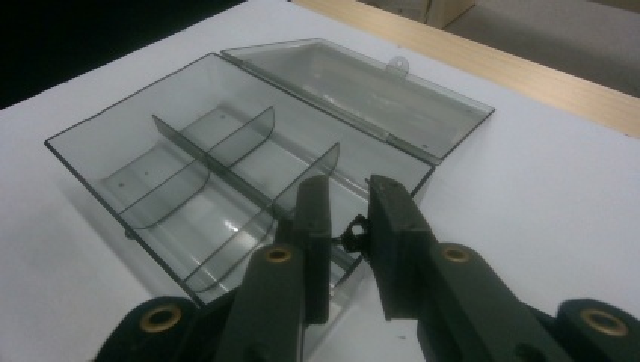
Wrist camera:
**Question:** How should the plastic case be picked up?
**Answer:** Grip it gently by a sturdy outer wall, as thin plastic may crack and the lid may swing.

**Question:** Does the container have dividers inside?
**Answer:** Yes, it has dividers that split it into compartments.

**Question:** Are the camera and the box at (x=187, y=151) separated by more than 3.8 inches? Reply YES or NO.
**Answer:** YES

**Question:** Estimate the distance that separates the box at (x=187, y=151) and the spot at (x=527, y=169). Answer in inches.
**Answer:** approximately 9 inches

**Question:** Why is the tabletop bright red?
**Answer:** The tabletop isn't red; it's white.

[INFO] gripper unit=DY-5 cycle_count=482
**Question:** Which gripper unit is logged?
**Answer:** DY-5

